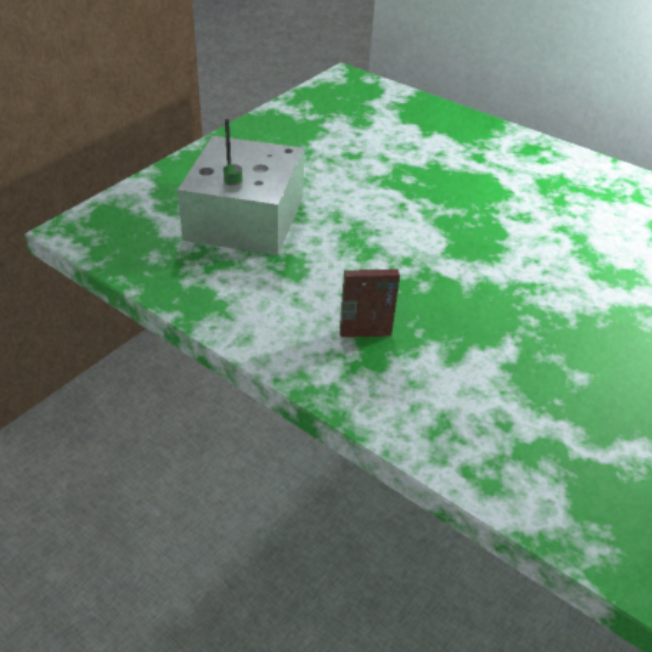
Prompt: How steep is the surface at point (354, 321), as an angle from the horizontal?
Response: 90 degrees.

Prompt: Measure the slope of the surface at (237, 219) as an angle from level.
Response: 90 degrees.

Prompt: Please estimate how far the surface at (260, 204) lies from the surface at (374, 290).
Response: 17 centimeters.

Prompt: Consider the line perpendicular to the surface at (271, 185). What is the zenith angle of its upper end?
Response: 0 degrees.

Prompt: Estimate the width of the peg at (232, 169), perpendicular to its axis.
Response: 2 centimeters.

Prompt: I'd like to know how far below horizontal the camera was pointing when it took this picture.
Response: 43 degrees.

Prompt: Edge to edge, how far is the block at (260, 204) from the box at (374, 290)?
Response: 13 centimeters.

